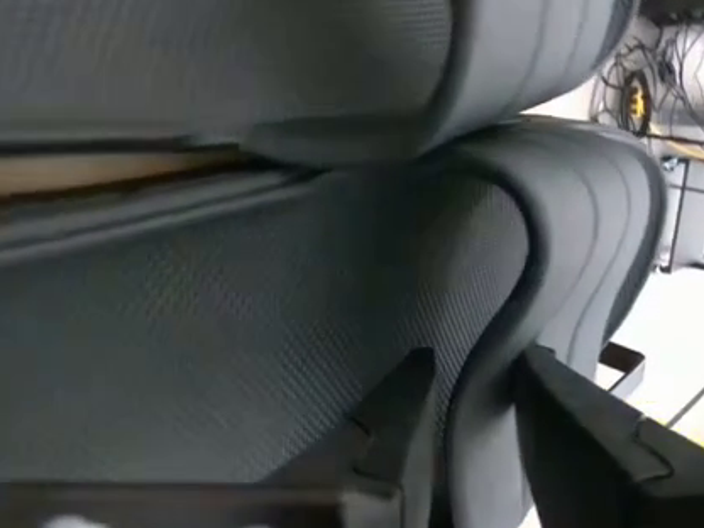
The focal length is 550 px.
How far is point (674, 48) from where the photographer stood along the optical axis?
216.1 centimetres

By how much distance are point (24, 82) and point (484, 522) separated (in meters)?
0.113

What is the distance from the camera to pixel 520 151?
0.106 meters

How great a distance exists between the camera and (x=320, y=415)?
5.03 inches

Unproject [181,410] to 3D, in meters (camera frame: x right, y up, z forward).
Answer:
(-0.035, -0.031, 0.118)

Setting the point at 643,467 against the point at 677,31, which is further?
the point at 677,31

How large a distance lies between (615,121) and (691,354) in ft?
6.165

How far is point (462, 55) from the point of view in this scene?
0.305 ft

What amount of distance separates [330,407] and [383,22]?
8.8 centimetres

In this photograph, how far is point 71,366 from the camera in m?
0.105

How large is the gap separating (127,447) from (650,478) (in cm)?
9.8

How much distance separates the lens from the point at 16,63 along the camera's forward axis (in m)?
0.090

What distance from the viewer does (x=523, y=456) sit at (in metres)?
0.091

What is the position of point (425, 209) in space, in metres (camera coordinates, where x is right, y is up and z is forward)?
(0.018, 0.013, 0.128)

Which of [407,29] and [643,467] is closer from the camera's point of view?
[643,467]

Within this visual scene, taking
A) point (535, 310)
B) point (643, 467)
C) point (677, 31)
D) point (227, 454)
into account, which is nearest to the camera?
point (643, 467)

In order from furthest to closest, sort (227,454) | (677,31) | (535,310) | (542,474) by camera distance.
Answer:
1. (677,31)
2. (227,454)
3. (535,310)
4. (542,474)

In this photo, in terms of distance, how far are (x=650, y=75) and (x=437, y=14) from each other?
2.476m

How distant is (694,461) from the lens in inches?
2.21

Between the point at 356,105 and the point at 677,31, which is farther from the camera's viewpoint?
the point at 677,31

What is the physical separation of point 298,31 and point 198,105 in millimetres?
27

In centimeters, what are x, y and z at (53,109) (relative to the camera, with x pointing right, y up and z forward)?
(-4.7, 2.5, 9.3)

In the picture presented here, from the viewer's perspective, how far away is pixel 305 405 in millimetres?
127
